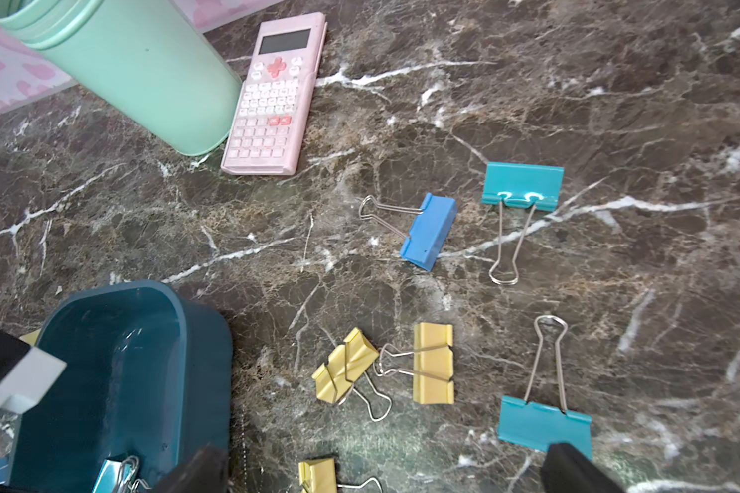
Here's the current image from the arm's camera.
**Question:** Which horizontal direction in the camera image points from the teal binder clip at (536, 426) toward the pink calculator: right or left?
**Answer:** Left

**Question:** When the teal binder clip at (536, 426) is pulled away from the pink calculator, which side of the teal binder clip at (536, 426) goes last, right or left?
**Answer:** Left

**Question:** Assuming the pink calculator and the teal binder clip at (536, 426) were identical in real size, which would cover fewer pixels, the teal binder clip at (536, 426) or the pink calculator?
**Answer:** The pink calculator

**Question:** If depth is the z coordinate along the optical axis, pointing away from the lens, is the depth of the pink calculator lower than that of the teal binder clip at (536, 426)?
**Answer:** No

